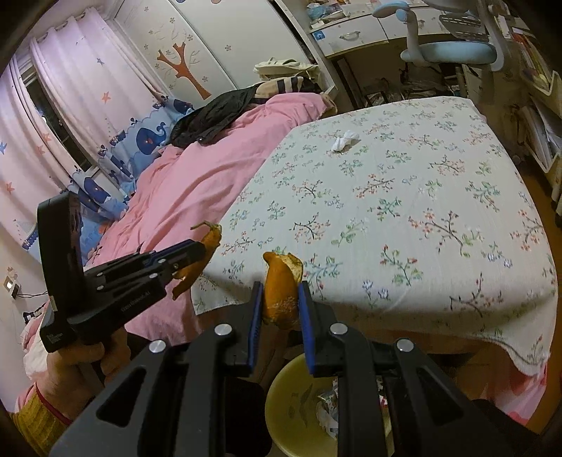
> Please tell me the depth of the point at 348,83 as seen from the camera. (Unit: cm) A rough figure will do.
116 cm.
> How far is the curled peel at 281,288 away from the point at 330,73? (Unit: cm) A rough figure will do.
135 cm.
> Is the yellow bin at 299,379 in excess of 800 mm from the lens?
No.
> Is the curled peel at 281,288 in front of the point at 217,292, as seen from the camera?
Yes.
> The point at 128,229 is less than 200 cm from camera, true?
Yes.
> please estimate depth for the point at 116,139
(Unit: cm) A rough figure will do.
108 cm.
